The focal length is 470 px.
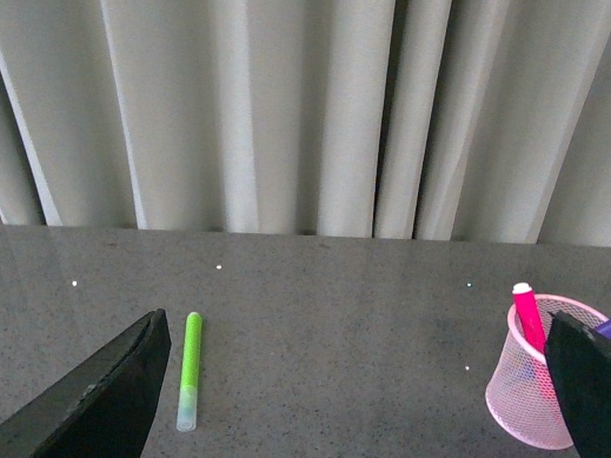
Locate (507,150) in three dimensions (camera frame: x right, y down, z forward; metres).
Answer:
(0.274, -0.107, 0.632)

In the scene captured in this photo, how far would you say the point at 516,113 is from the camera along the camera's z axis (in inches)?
23.76

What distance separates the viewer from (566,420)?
0.092 metres

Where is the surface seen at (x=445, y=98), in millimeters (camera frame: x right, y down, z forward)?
(170, -159, 569)

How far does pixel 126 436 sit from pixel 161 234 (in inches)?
23.64

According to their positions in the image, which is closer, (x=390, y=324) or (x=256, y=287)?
(x=390, y=324)

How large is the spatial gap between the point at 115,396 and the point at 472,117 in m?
0.556

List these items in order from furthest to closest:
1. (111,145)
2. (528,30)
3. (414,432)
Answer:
(111,145), (528,30), (414,432)

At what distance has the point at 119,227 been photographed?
26.33 inches

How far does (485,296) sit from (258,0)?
427 millimetres

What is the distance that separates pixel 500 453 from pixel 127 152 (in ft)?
1.724

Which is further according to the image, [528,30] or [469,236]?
[469,236]

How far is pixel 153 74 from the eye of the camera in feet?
1.813

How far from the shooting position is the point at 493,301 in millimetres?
558

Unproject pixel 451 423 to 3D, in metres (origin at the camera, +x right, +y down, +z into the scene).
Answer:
(0.128, 0.170, 0.407)

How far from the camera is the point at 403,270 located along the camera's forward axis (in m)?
0.607

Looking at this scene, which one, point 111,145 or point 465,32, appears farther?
point 111,145

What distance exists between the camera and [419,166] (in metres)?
0.617

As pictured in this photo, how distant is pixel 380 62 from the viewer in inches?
21.01

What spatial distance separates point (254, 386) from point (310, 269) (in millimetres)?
200

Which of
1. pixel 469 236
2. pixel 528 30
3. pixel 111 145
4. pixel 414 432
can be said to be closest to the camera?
pixel 414 432

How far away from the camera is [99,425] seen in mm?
73

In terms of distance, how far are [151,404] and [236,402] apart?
1.138ft
